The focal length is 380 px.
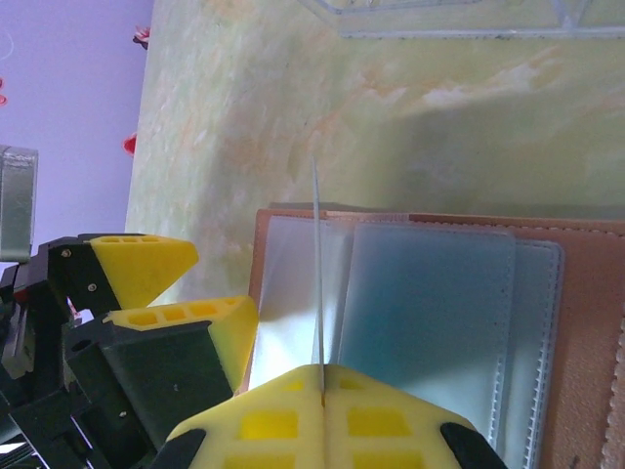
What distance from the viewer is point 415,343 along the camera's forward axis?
0.108 m

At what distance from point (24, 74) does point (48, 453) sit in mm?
590

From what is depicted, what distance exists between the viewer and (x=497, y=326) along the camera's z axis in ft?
0.292

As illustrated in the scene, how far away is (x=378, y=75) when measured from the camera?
0.471 ft

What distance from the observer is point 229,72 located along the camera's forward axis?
0.886 feet

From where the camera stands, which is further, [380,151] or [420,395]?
[380,151]

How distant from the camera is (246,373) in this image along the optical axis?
195 mm

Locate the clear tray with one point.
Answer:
(439,15)

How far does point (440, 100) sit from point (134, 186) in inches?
19.51

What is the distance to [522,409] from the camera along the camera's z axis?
8.5 cm

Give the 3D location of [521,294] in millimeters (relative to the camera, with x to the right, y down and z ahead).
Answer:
(48, 14, 87)

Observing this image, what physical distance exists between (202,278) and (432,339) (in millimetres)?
205

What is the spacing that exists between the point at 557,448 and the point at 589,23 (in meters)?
0.095

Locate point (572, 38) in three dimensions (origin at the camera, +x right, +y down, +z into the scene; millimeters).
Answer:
(61, -47, 89)

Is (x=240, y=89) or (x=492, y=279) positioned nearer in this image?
(x=492, y=279)

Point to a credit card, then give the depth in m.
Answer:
(317,275), 0.145 m

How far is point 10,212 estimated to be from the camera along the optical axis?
0.143m

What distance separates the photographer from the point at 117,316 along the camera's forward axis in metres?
0.144

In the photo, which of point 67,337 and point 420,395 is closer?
point 420,395
